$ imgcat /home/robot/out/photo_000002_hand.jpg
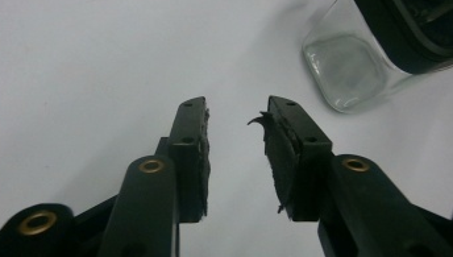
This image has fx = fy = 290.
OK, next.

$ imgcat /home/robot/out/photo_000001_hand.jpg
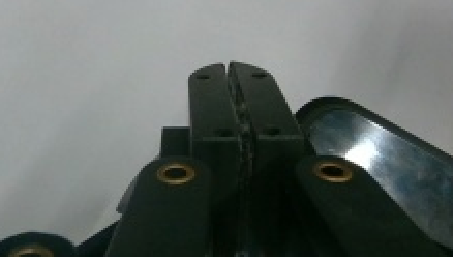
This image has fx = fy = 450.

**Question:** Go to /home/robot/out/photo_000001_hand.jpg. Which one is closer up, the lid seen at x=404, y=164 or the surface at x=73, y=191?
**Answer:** lid seen at x=404, y=164

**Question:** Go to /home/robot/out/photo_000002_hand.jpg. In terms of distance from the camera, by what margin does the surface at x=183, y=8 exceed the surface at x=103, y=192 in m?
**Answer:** 0.057

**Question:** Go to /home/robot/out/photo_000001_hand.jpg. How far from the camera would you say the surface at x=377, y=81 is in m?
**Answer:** 0.267

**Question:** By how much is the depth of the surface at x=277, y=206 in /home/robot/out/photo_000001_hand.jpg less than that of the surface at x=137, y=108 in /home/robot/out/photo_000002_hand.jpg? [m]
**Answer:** 0.102

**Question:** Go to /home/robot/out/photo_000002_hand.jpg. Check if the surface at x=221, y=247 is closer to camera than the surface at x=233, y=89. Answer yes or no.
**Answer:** Yes.

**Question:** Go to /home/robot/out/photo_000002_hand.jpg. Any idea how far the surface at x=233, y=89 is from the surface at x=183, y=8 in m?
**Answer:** 0.078

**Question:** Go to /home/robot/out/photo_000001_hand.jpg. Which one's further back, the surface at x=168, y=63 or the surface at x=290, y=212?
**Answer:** surface at x=168, y=63

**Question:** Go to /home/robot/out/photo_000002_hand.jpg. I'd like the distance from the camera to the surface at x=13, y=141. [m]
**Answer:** 0.164

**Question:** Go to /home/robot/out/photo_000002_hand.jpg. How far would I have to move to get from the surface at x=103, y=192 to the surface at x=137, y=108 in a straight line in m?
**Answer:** 0.057

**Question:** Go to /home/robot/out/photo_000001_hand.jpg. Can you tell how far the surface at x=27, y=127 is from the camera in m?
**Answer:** 0.188

